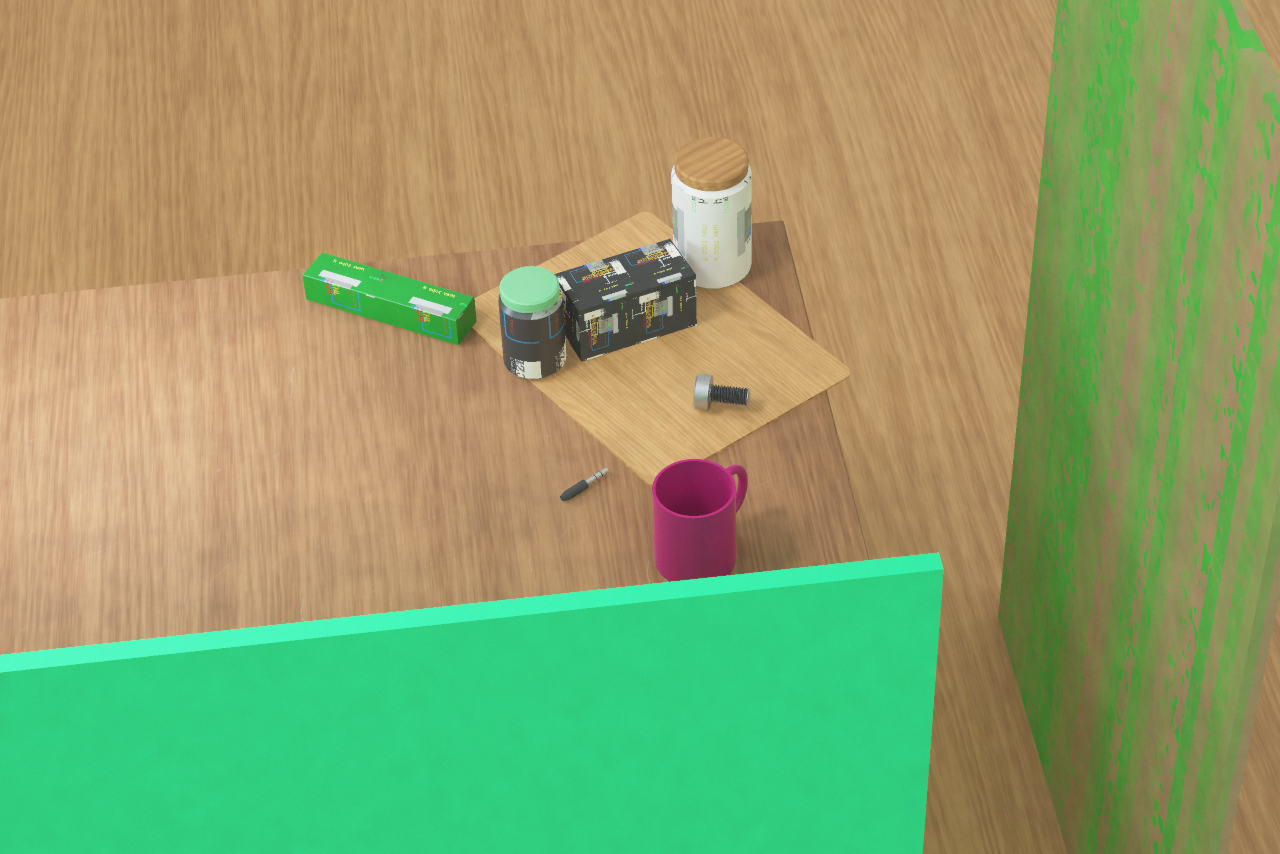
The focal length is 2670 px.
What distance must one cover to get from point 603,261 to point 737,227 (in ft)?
0.50

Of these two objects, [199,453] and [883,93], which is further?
[883,93]

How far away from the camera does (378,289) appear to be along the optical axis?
114.39 inches

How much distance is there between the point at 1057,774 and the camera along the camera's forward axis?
10.818 feet

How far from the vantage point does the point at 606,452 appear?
2768 mm

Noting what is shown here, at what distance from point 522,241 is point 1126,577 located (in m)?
1.56

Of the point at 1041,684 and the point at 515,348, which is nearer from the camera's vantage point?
the point at 515,348

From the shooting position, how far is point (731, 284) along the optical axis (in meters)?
2.94

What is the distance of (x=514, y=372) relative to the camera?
284.4 cm

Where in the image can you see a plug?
(582, 485)

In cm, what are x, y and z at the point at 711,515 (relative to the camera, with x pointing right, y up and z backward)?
(6.9, -8.5, -256.1)

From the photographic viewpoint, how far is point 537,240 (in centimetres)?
416.6

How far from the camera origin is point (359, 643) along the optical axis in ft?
7.46

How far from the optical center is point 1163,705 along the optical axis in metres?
2.75

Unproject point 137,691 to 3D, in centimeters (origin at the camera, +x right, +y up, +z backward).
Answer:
(-43.0, -22.6, -228.2)

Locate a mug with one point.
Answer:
(696, 518)

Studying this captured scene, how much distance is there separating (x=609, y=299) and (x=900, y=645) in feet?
2.05

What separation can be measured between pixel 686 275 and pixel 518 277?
184 millimetres
